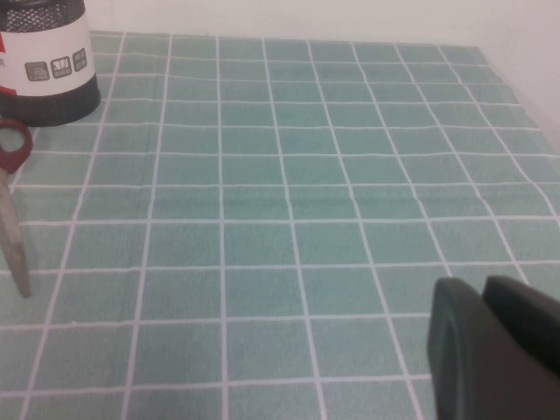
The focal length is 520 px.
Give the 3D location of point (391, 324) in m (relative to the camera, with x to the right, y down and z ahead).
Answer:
(0.070, 0.064, 0.312)

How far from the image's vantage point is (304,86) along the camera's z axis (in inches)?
19.77

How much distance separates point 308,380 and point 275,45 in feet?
1.25

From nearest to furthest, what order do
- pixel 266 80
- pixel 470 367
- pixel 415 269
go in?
pixel 470 367 < pixel 415 269 < pixel 266 80

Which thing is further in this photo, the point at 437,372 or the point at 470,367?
the point at 437,372

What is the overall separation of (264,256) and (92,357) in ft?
0.39

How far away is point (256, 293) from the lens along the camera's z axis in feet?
1.05

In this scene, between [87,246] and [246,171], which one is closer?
[87,246]

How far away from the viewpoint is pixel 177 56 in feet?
1.71

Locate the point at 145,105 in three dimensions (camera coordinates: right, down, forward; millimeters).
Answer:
(-109, -95, 454)

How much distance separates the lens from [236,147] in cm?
42.3

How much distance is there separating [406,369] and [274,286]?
90 mm

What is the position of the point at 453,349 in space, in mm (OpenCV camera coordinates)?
(34, 25, 98)

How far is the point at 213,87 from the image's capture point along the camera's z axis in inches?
19.14

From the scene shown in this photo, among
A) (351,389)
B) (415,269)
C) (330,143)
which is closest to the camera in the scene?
(351,389)

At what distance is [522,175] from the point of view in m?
0.43

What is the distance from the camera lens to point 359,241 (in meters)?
0.36

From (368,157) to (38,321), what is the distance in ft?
0.89

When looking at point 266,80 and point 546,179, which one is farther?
point 266,80

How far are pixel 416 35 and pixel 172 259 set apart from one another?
1.315 feet

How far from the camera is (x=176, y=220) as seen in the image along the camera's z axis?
1.173ft

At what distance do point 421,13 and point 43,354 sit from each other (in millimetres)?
492

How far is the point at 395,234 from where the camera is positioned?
0.37m
